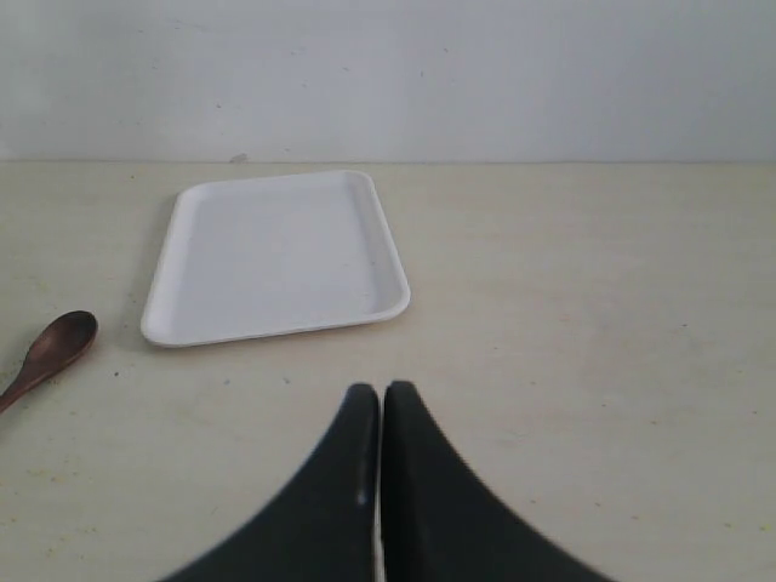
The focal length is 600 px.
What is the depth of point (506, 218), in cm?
56.6
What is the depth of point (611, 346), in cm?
41.2
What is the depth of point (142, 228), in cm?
56.7
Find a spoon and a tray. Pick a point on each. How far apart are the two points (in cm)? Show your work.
Spoon: pixel (66, 340), depth ~ 41.6 cm
Tray: pixel (279, 255), depth ~ 52.0 cm
Difference across the image ~ 14.2 cm
Depth difference = 52.0 - 41.6 = 10.4 cm
Straight-line distance = sqrt(difference across the image**2 + depth difference**2) = sqrt(14.2**2 + 10.4**2) = 17.6 cm
